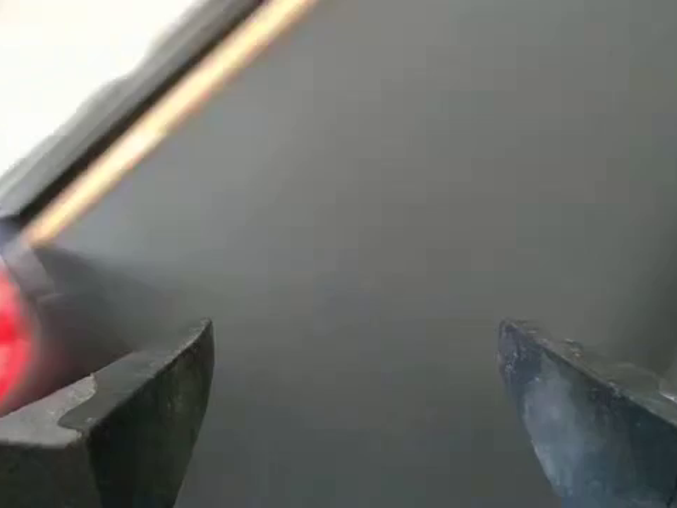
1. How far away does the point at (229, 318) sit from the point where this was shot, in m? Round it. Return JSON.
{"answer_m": 0.27}
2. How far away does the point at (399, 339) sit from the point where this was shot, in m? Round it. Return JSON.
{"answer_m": 0.24}
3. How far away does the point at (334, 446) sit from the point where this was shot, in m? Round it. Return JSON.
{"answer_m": 0.23}
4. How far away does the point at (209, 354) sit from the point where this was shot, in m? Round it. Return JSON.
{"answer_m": 0.10}
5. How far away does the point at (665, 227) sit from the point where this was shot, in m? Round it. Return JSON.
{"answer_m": 0.23}
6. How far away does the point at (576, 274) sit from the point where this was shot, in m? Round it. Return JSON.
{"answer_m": 0.23}
